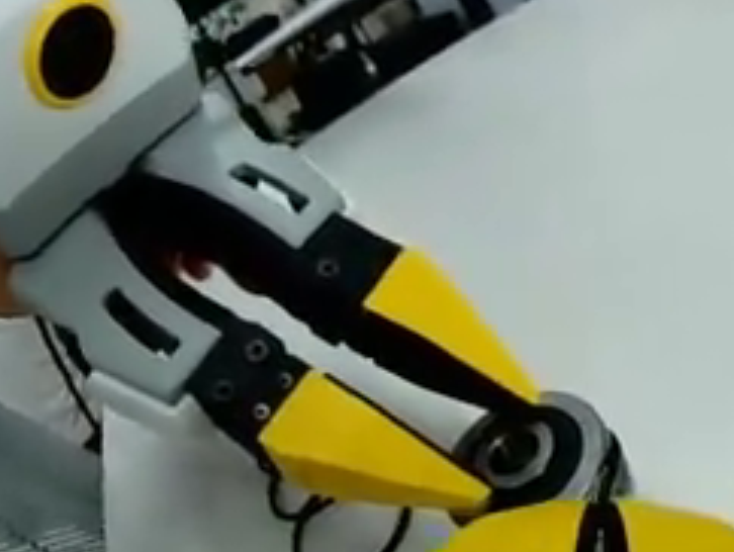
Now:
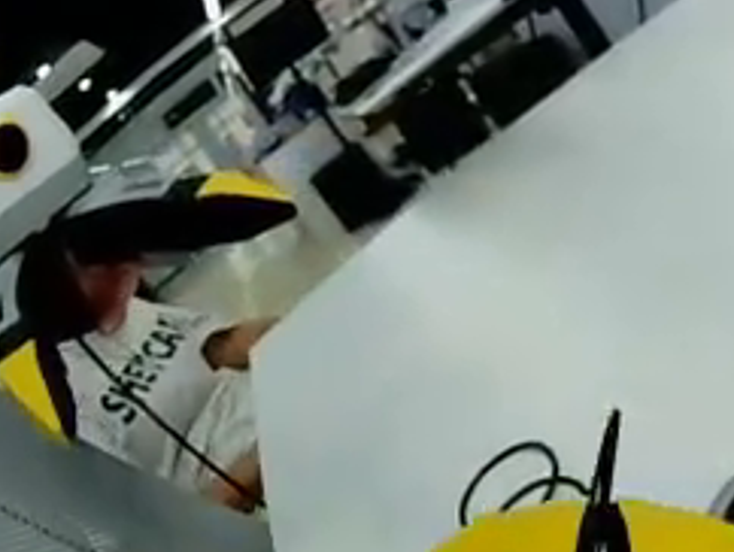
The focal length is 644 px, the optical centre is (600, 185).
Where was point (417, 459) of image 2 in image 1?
hidden
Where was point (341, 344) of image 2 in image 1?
hidden
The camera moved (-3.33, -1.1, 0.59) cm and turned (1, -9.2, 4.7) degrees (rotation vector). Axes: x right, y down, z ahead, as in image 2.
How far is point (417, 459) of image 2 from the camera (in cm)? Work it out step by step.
Same point in image 1: hidden, so can't triangulate
Depth by eye ~ 25.2 cm
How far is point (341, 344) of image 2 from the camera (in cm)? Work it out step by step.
Same point in image 1: hidden, so can't triangulate
Depth by eye ~ 40.8 cm
